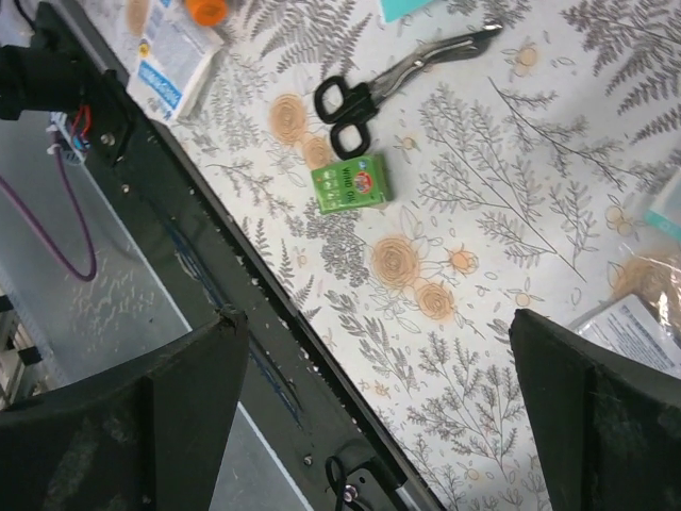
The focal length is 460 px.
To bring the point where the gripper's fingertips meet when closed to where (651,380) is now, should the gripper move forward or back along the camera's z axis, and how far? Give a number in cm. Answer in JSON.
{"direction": "back", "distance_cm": 6.8}

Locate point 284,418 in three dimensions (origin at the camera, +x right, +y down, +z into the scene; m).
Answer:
(-0.054, 0.160, 0.454)

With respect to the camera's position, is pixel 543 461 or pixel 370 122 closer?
pixel 543 461

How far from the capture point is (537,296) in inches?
11.29

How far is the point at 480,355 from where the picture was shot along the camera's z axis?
319 millimetres

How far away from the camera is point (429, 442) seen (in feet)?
1.185

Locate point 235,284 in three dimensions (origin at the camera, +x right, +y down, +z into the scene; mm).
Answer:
(-101, 29, 461)

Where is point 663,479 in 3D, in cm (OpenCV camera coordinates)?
(4.9, 3.4, 6.4)

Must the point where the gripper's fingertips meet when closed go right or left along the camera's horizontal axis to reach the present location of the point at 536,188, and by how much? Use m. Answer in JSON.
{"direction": "right", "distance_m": 0.108}

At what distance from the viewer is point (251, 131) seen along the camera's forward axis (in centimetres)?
40.8

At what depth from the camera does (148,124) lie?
0.497 meters

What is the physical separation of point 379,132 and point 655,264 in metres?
0.198

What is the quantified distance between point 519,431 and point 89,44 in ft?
1.859

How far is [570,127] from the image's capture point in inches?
10.08

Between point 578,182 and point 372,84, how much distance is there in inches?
6.12

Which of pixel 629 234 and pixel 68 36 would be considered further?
pixel 68 36

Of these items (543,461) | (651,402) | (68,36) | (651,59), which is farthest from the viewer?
(68,36)

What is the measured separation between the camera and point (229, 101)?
41.6 cm

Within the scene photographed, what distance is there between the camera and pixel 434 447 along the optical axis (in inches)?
14.12

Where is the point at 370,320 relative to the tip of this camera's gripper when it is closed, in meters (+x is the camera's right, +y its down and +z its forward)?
(0.012, 0.033, 0.223)

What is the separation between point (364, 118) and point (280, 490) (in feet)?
1.261

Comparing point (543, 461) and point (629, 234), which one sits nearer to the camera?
point (543, 461)

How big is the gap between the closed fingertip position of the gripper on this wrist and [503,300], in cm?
18.1

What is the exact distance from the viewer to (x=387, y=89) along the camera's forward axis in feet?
1.049

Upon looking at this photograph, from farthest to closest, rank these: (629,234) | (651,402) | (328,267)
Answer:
(328,267) > (629,234) > (651,402)

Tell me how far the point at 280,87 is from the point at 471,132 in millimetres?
169

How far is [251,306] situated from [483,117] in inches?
10.97
